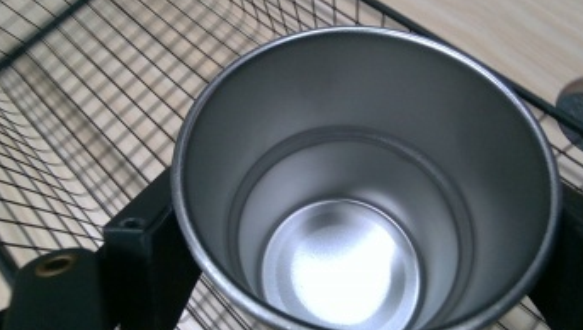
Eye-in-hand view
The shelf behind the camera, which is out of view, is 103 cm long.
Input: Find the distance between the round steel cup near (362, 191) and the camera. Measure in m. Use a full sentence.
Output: The distance from the camera to the round steel cup near (362, 191) comes out to 0.121 metres.
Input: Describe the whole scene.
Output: An empty, round metal cup is seen from above, with black gripper parts on either side of it. Below it is a dark wire basket on a pale, wood-look surface. Part of a dark object shows at the right edge.
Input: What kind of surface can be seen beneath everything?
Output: A pale, wood-look surface
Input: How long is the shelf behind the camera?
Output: The shelf behind the camera is 103 cm long.
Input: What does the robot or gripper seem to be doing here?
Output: It seems to be picking up or putting down a metal cup at a wire basket.
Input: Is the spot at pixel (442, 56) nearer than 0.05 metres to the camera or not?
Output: nope
